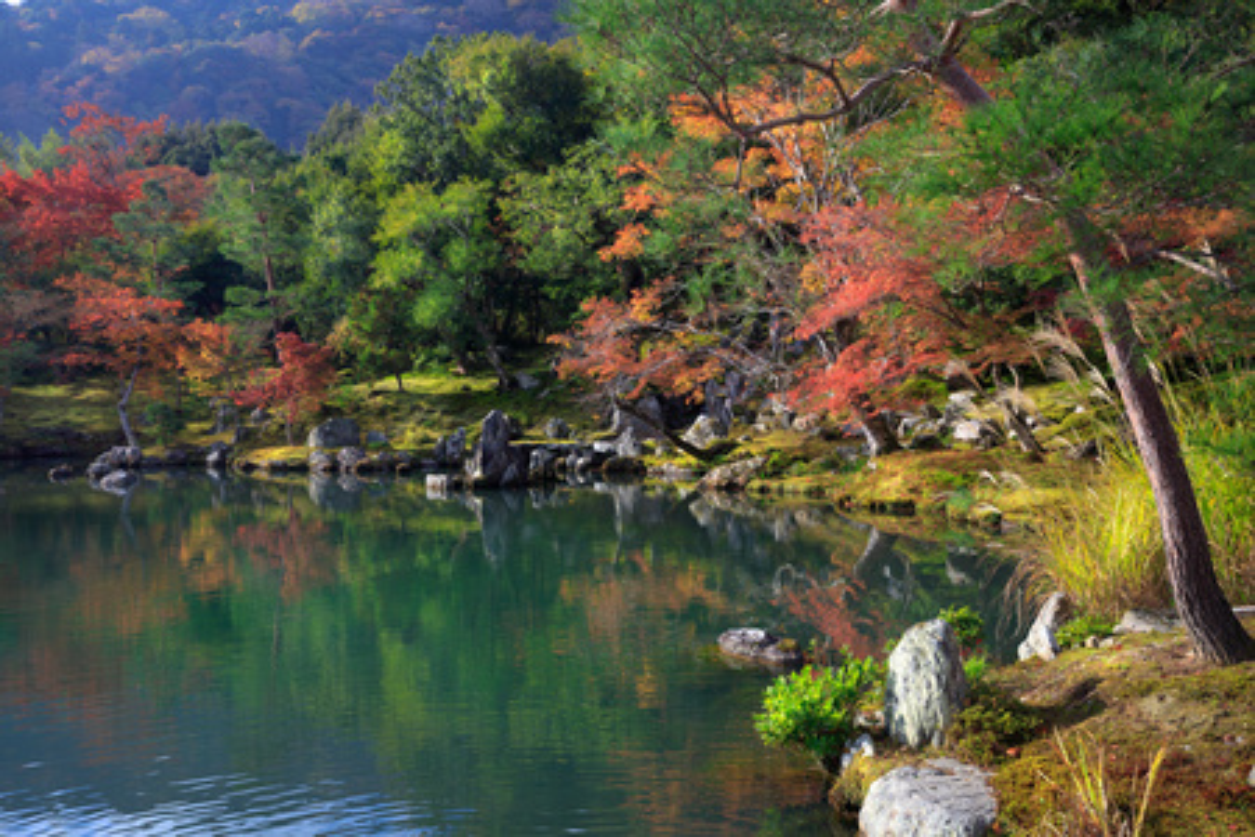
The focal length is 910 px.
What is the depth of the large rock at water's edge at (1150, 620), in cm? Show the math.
Edges: (1115, 625), (1179, 624)
Real size ≈ 37.6 cm
Size in the image = √((1179 − 1115)² + (625 − 624)²) = 64 px
Distance = focal length × real size / size in the image = 910 × 37.6 / 64 = 534.6 cm
